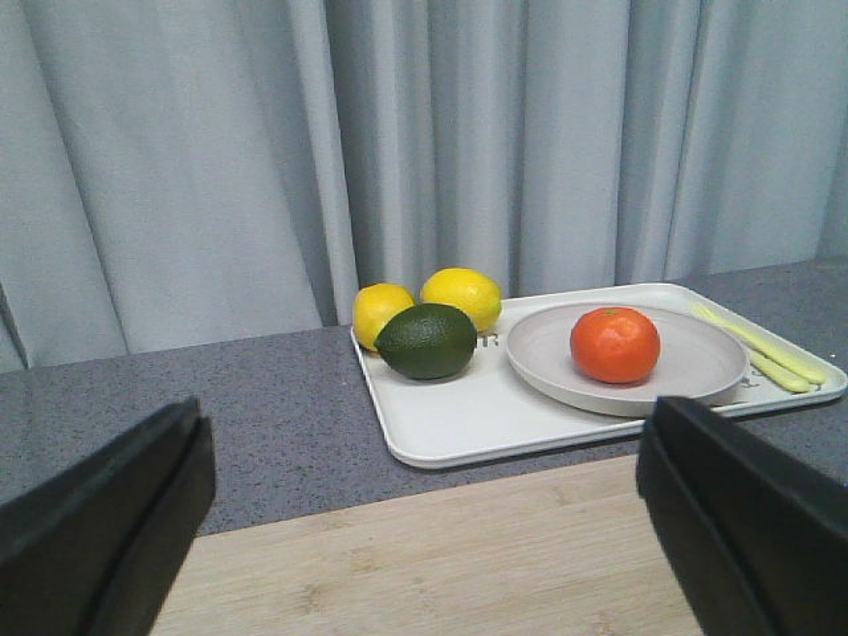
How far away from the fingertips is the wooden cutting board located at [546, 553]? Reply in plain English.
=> From the end effector fingertips to the wooden cutting board it is 10.3 in.
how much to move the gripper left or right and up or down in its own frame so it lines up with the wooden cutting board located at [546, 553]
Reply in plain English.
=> To center the wooden cutting board located at [546, 553] on the tool axis, the gripper moves 2.7 in right and 7.1 in down.
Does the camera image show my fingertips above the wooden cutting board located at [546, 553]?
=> Yes.
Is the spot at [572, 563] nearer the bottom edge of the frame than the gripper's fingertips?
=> Yes.
